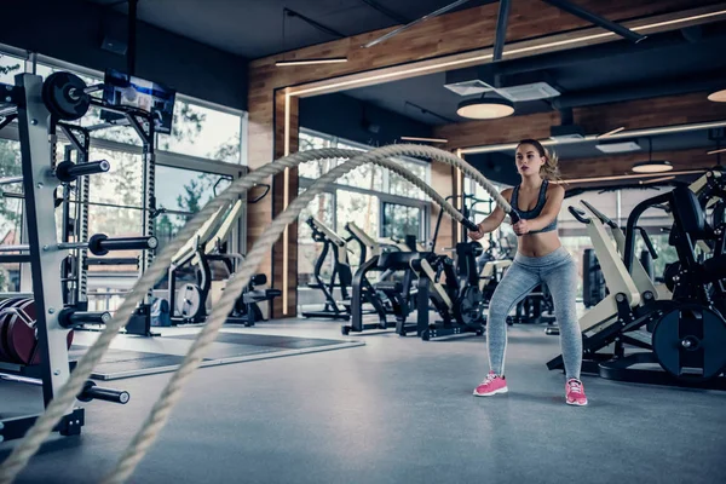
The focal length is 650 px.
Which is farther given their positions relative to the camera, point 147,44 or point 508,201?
point 147,44

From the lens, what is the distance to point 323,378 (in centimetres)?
382

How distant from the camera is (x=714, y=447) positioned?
2312 mm

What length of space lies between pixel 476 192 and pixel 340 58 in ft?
23.3

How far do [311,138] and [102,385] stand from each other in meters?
7.42

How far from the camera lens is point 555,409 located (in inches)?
116

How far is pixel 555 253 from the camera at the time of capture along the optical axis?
3113 mm

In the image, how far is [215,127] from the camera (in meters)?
9.02

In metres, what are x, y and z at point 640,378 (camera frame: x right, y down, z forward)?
(1.57, 0.77, 3.67)

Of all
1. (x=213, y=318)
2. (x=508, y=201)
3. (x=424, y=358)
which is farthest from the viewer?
(x=424, y=358)

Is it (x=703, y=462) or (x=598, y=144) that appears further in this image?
(x=598, y=144)

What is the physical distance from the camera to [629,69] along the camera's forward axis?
958 centimetres

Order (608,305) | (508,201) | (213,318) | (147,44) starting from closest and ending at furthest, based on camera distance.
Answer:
(213,318) < (508,201) < (608,305) < (147,44)

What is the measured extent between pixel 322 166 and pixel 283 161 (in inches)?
367

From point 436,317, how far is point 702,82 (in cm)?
514

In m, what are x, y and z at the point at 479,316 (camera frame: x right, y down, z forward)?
(1.32, 0.84, 7.33)

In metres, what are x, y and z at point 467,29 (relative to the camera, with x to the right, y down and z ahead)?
(1.20, -2.44, 7.44)

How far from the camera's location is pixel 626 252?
4.10 m

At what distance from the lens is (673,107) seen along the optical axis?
1081 cm

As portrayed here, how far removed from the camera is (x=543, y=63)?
8203 mm

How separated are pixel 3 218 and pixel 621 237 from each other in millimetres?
5688

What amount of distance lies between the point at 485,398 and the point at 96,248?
1.94 m

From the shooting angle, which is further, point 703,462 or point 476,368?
point 476,368
